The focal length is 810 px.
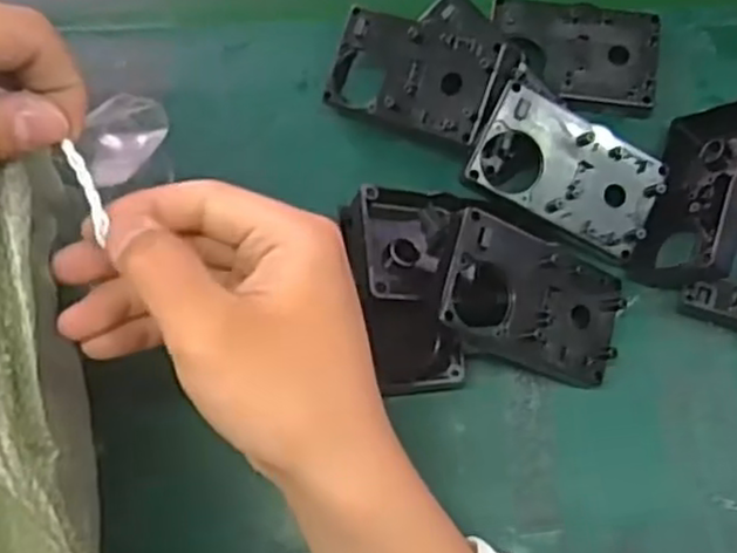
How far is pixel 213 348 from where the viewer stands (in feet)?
0.928

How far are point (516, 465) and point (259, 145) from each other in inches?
9.05

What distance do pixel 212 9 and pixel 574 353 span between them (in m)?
0.322

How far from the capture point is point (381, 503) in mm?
304

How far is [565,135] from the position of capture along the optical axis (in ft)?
1.359

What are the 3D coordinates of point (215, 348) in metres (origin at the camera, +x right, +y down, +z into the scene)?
(-0.048, 0.023, 0.283)

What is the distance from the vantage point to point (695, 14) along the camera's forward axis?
484 mm

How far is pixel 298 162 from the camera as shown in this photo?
1.565 ft

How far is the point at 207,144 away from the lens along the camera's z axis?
0.482 metres

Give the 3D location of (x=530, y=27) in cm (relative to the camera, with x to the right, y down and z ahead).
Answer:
(9.5, -14.7, 46.6)

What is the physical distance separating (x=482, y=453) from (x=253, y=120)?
23.2cm

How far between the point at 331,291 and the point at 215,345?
44 mm

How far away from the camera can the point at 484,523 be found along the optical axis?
415 millimetres

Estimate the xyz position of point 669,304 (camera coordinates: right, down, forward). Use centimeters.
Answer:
(16.4, 1.5, 42.1)

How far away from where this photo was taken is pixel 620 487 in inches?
15.76

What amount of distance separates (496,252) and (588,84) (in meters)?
0.138

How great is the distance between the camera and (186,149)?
18.81 inches
